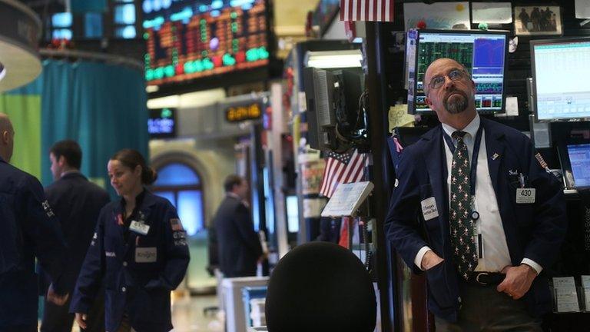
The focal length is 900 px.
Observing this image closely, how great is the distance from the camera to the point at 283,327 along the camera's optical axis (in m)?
3.52

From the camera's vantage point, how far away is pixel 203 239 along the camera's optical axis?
16766 mm

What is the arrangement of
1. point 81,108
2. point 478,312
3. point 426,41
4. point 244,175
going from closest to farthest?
point 478,312 < point 426,41 < point 81,108 < point 244,175

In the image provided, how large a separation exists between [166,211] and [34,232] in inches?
32.3

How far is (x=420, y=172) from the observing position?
3.51 m

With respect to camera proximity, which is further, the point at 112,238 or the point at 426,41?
the point at 112,238

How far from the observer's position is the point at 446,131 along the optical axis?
353 centimetres

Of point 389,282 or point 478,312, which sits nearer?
point 478,312

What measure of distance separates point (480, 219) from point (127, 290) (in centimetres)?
229

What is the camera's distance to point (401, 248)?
3486mm

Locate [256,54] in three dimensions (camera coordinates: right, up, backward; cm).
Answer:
(-60, 172, -1395)

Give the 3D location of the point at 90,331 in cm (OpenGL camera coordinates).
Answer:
(-123, -100, -545)

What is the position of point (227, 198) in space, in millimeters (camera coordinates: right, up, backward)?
(-781, -375, -10391)

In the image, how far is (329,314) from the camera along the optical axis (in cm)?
351

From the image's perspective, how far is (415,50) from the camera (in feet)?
13.7

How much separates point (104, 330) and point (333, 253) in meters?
2.70

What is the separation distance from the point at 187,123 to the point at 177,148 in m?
1.52

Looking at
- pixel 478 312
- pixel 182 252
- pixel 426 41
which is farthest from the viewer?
pixel 182 252

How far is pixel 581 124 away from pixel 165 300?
239cm

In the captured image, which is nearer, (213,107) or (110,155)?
(110,155)

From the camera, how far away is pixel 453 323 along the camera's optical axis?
3369mm

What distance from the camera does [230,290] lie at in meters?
7.64

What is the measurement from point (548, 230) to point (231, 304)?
4.62 m
